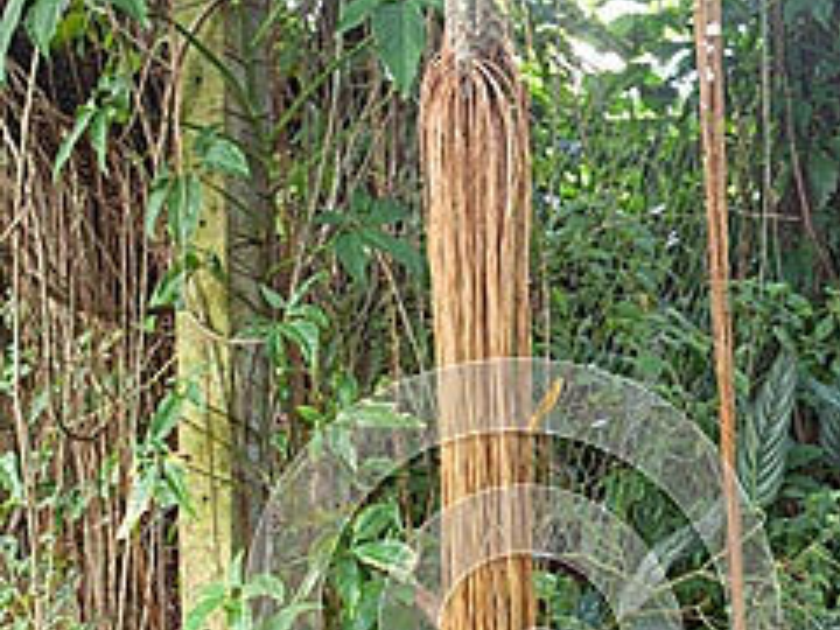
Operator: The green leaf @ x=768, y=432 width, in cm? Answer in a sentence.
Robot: For the green leaf @ x=768, y=432, the width is 9.4 cm.
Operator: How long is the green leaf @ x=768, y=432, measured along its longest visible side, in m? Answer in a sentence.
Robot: Taking its longest dimension, the green leaf @ x=768, y=432 measures about 0.314 m.
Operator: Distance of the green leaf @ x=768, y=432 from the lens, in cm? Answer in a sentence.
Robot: The camera is separated from the green leaf @ x=768, y=432 by 445.9 cm.
